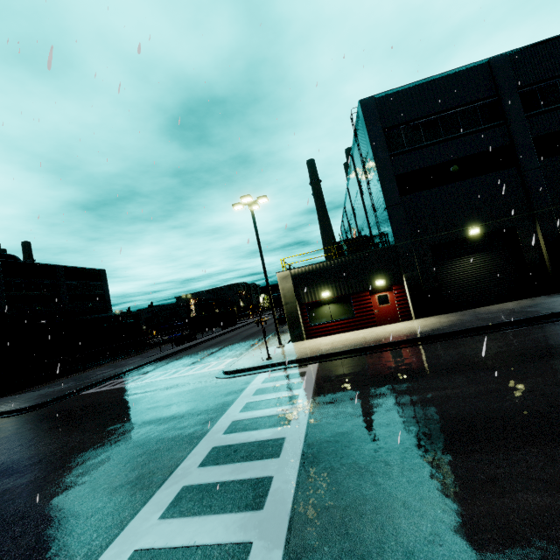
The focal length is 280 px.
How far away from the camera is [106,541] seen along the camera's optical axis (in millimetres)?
4488

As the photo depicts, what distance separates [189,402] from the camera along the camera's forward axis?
1112cm

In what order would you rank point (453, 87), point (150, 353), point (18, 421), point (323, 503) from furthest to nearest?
point (150, 353)
point (453, 87)
point (18, 421)
point (323, 503)

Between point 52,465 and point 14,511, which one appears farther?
point 52,465

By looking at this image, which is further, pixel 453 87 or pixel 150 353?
pixel 150 353

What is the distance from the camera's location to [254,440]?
22.3 ft

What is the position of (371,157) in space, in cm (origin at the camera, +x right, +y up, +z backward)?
(621, 830, -1903)

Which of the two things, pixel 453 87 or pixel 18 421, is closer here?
pixel 18 421

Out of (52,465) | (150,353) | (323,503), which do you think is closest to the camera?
(323,503)

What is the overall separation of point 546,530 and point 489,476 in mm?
960

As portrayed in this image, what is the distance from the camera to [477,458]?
14.9 ft

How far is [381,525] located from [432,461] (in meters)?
1.60

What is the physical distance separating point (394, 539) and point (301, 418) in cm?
412

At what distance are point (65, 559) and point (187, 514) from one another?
1818 millimetres

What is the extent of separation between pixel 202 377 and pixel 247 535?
12144 millimetres

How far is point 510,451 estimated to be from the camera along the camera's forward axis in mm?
4531

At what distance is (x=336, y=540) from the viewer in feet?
11.9

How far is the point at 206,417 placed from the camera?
9070 mm

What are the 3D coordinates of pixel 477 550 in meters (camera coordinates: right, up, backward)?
(2.19, -3.00, -3.11)

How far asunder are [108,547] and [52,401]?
17432 millimetres

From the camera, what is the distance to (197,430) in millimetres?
8211

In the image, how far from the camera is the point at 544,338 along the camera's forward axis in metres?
9.70

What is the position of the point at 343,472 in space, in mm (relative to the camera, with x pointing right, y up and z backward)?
(1116, -3379, -4926)
